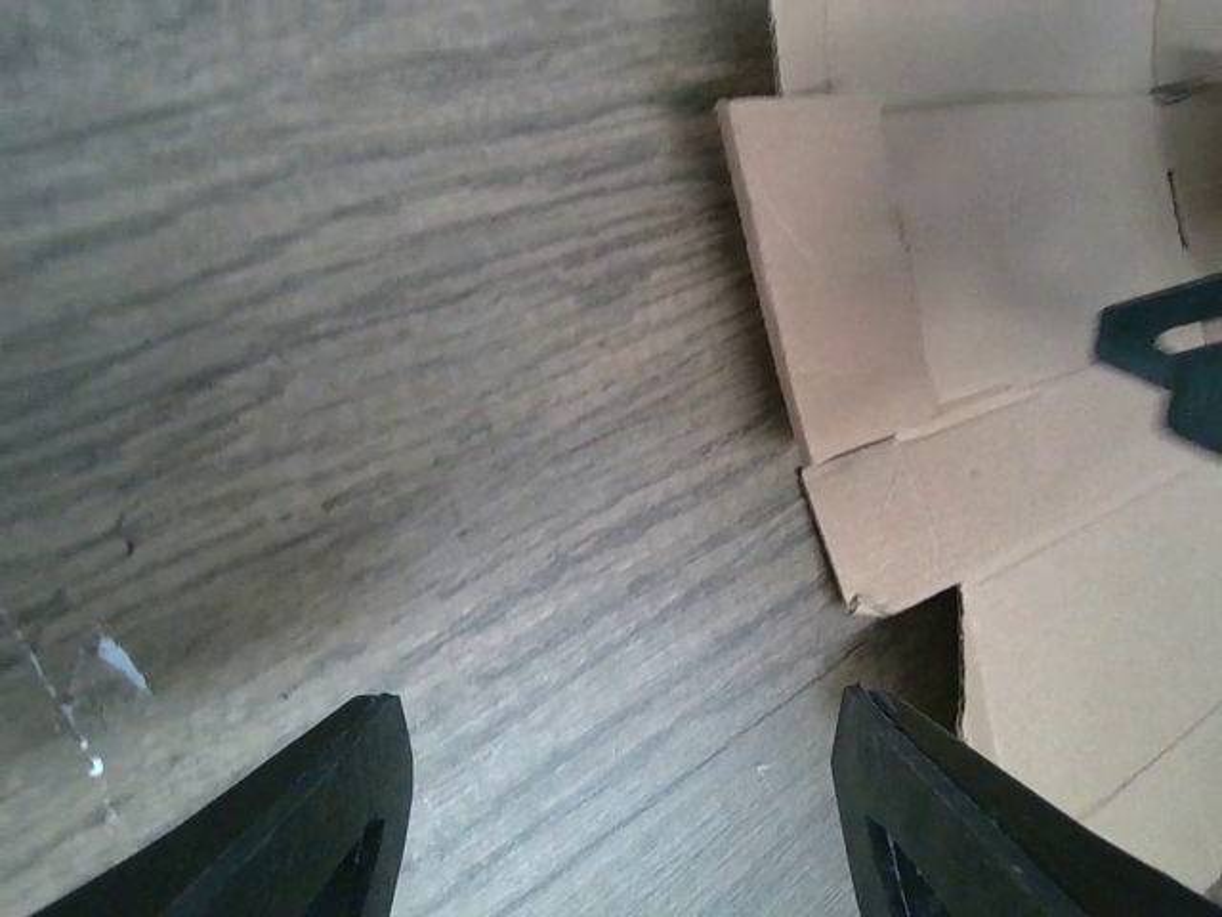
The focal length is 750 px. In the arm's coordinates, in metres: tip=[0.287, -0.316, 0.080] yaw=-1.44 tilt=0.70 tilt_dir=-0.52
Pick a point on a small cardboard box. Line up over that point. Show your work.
Small cardboard box: at (986, 186)
Going straight down, the gripper lands at: (469, 662)
Offset right in the image ≈ 0.172 m
Offset up in the image ≈ 0.142 m
Image right, in the arm's axes = (cos(yaw), sin(yaw)) = (cos(-1.44), sin(-1.44)) = (0.130, -0.991)
Image up, in the arm's axes = (-sin(yaw), cos(yaw)) = (0.991, 0.130)
Move = offset right * image right + offset up * image up = 0.172 * (0.130, -0.991) + 0.142 * (0.991, 0.130) = (0.163, -0.152) m
New position = tip + move = (0.287, -0.316) + (0.163, -0.152) = (0.450, -0.468) m
Length of the move = sqrt(0.163^2 + (-0.152)^2) = 0.223 m
Lined up before the move (within 0.02 m)? 0.223 >= 0.02, so no
